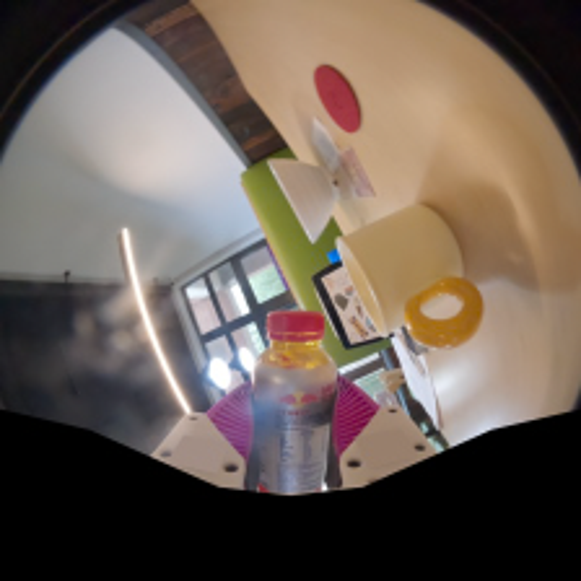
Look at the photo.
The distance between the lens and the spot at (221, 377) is 198.9 cm.
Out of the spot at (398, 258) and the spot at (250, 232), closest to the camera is the spot at (398, 258).
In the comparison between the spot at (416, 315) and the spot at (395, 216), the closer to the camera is the spot at (416, 315).
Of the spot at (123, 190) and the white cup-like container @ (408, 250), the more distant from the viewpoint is the spot at (123, 190).
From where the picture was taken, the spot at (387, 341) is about 113.4 cm away.
